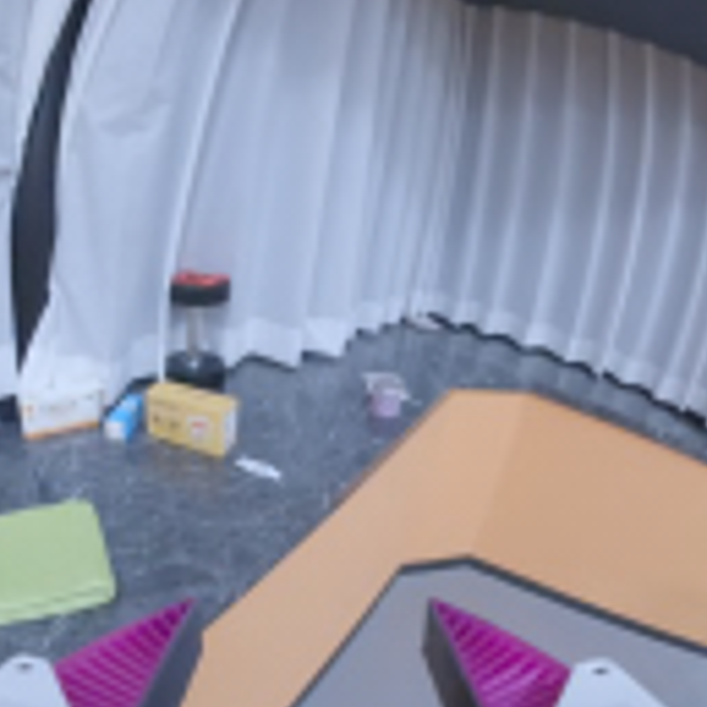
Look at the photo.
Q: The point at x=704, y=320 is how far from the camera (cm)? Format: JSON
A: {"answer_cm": 167}
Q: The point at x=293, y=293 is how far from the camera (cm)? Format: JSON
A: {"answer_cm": 125}
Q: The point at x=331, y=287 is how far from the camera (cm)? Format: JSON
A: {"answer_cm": 137}
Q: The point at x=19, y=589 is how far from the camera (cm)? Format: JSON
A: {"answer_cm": 43}
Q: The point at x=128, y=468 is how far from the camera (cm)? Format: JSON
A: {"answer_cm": 76}
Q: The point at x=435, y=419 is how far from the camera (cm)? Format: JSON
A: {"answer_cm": 133}
